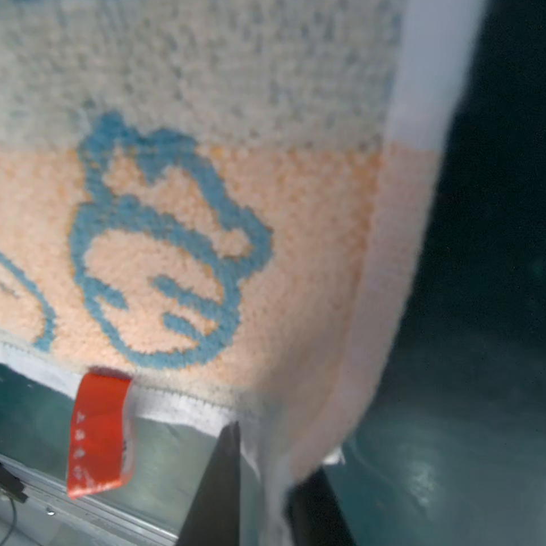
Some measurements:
How far off are the gripper fingertips from the orange tag at column 99, row 456 in centimeters?
4.3
Is it an upward or downward move in the gripper's image to point at the towel at column 80, row 140?
up
